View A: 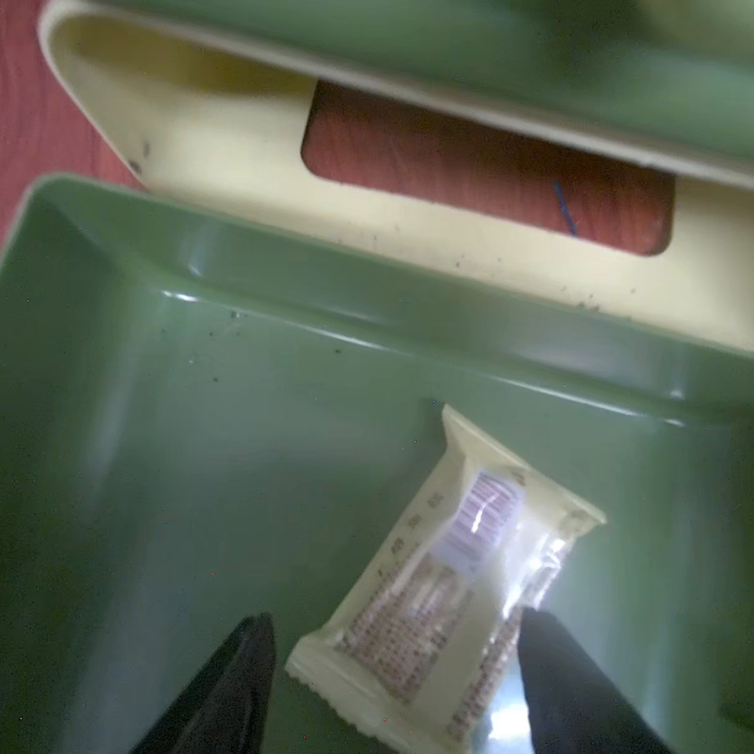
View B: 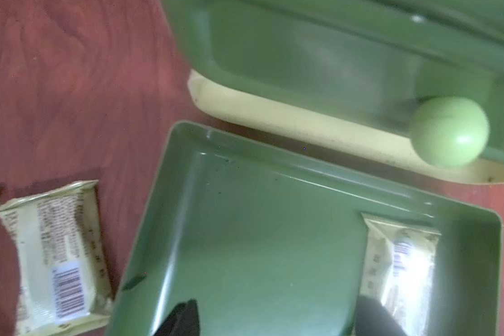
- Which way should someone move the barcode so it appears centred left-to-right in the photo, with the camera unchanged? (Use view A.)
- Left
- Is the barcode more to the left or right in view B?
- Left
